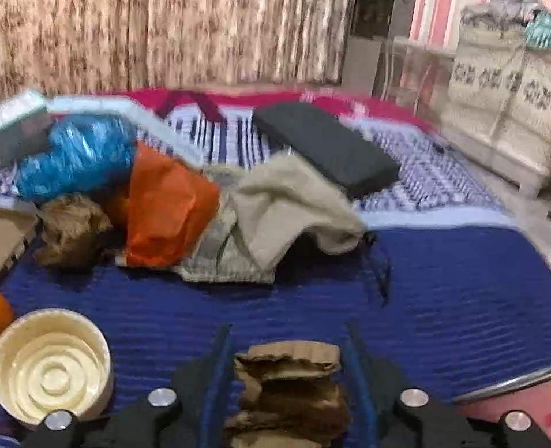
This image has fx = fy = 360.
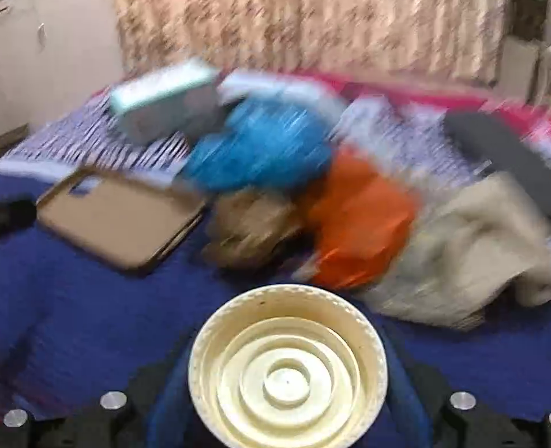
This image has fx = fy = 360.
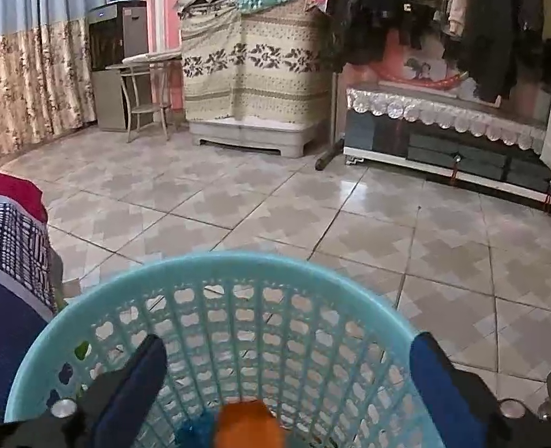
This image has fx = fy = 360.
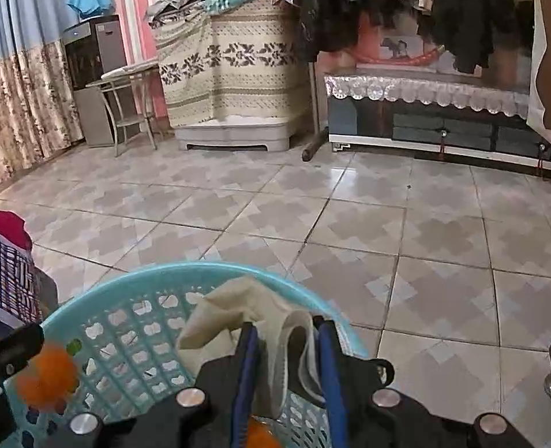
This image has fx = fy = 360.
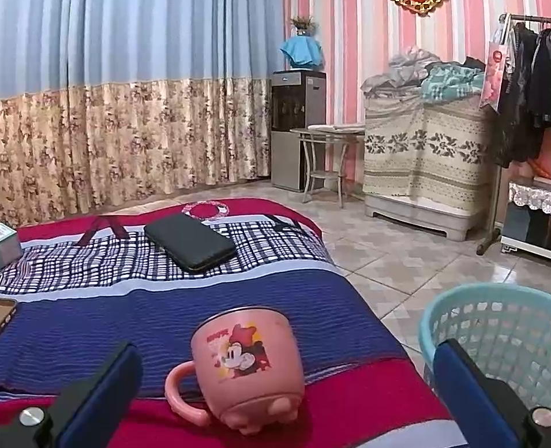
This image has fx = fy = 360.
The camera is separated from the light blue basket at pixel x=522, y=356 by 0.382 metres.
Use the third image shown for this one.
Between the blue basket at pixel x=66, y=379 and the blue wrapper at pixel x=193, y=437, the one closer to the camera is the blue basket.
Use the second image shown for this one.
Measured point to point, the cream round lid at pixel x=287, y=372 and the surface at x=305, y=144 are 0.118 metres apart.
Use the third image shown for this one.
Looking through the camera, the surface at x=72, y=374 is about 0.198 metres away.
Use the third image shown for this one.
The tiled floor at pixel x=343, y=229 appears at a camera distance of 1.254 metres.
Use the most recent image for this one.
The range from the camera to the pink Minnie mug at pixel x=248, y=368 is 0.209 metres.
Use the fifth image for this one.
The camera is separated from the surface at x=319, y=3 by 2.679 metres.
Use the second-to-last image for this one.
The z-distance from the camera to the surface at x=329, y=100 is 1.696 metres.
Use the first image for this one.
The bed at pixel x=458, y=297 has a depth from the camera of 0.202 metres.
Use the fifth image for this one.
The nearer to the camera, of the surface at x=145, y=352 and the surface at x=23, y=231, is the surface at x=145, y=352.
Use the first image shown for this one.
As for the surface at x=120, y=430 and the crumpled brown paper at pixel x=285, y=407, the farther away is the crumpled brown paper at pixel x=285, y=407.
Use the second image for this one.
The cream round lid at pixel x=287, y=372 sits 0.104 metres from the camera.
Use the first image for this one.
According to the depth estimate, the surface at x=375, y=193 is 0.303 metres from the camera.
